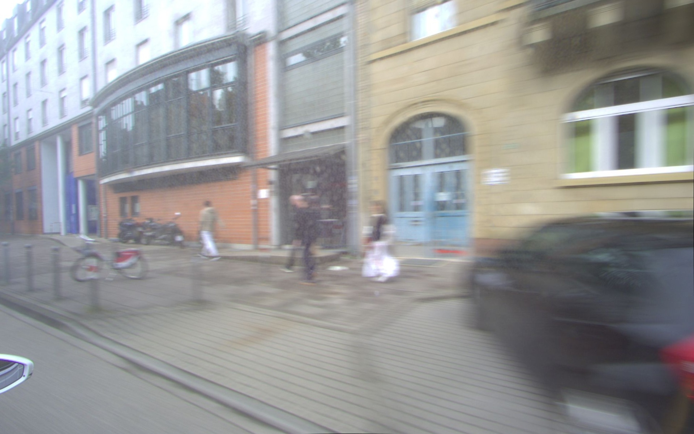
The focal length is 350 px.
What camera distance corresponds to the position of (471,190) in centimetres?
867

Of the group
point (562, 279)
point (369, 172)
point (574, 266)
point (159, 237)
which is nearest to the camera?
point (562, 279)

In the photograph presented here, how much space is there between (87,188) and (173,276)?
65.4ft

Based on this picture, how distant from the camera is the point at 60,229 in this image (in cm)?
2780

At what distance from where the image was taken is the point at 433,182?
931 centimetres

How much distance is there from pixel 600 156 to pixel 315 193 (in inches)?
279

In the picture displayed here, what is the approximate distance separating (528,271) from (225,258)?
9.48 metres

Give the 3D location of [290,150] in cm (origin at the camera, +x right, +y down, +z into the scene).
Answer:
(-197, -244, 1240)

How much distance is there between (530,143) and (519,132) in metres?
0.31

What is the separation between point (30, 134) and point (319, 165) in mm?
30184

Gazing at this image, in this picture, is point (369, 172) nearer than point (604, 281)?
No

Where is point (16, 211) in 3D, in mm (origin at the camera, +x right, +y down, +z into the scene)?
(-29211, -1012, 31286)

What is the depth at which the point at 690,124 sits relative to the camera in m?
6.41

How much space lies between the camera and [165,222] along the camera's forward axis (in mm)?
16706

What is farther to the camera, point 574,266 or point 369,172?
point 369,172

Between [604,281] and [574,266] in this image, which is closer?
[604,281]

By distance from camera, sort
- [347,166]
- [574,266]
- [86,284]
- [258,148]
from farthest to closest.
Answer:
[258,148] → [347,166] → [86,284] → [574,266]

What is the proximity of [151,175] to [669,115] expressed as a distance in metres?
17.9

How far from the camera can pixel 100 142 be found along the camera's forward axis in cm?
2053

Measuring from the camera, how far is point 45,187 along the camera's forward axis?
88.7 feet

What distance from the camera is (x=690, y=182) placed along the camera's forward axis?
5984 millimetres

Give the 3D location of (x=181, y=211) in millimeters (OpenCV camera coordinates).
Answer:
(-7439, -505, 15896)

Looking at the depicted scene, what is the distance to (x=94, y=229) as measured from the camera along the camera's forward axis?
2464cm
